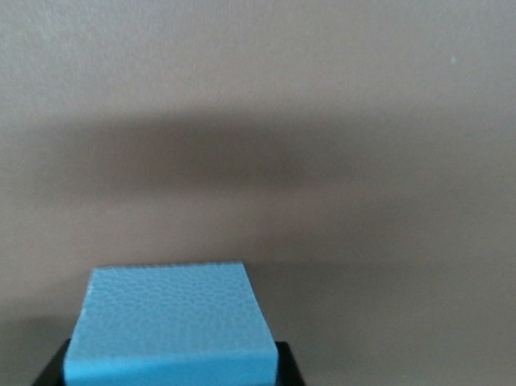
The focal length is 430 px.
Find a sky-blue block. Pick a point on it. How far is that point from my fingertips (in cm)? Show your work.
Where the fingertips would meet: at (177, 358), depth ≈ 16.4 cm
Sky-blue block: at (172, 358), depth ≈ 12.1 cm
Ahead = object depth - fingertip depth = 12.1 - 16.4 = -4.3 cm
Right of the fingertips ≈ 0.1 cm
Down from the fingertips ≈ -1.7 cm
Distance = √(ahead² + right² + down²) = √((-4.3)² + 0.1² + (-1.7)²) = 4.6 cm
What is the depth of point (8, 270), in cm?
16.4
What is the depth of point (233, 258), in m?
0.17
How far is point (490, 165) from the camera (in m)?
0.17
